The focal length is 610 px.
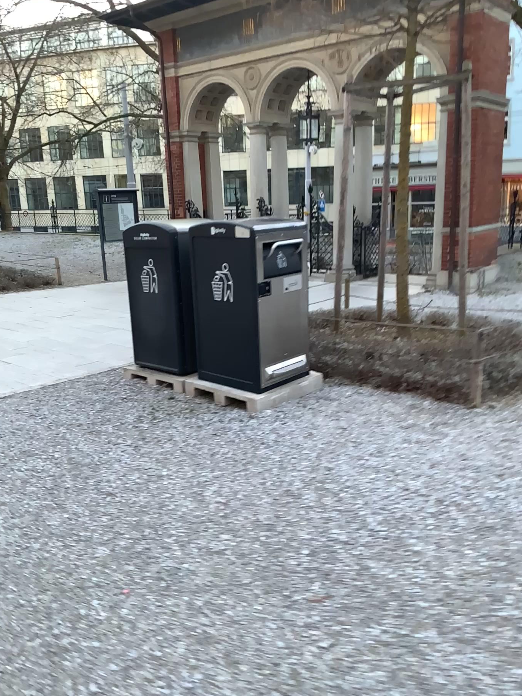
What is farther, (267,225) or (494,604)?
(267,225)

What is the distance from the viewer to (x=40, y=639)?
220 cm

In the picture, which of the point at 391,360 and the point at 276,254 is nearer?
the point at 276,254

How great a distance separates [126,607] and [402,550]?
1.18m

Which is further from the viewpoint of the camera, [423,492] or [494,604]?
[423,492]

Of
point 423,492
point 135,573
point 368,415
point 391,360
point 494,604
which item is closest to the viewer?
point 494,604

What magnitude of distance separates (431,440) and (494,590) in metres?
1.52

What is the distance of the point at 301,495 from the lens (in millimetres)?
3211

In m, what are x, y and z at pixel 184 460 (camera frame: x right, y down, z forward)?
(-0.46, 0.68, 3.67)

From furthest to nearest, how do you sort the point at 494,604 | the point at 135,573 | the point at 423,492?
the point at 423,492, the point at 135,573, the point at 494,604

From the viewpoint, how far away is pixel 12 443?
3.96 metres

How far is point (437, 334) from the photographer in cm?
489

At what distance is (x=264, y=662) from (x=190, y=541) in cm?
84

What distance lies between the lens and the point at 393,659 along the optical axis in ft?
6.70

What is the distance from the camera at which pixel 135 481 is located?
11.2 feet

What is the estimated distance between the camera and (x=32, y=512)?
3.08 m

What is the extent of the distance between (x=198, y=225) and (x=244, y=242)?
57 centimetres

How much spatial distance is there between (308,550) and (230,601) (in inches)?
18.6

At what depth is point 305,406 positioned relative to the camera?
4.51 meters

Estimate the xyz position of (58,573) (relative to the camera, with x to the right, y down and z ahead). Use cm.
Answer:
(-86, 95, 259)

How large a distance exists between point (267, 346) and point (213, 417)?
0.66 meters

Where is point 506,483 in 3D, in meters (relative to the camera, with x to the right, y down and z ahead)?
(1.30, 0.72, 3.26)

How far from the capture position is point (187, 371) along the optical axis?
499cm
